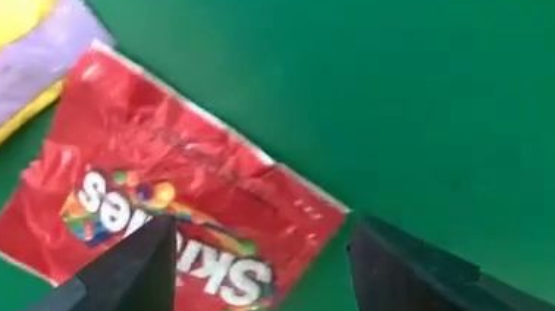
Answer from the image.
Would turning the camera to the right make the red packet seen at <163, 154> drift toward the edge of the frame?
(A) yes (B) no
(A) yes
Suppose the red packet seen at <163, 154> gets flicked horizontally so it leaves the picture as soon as possible. Does it go right or left?
(A) left (B) right
(A) left
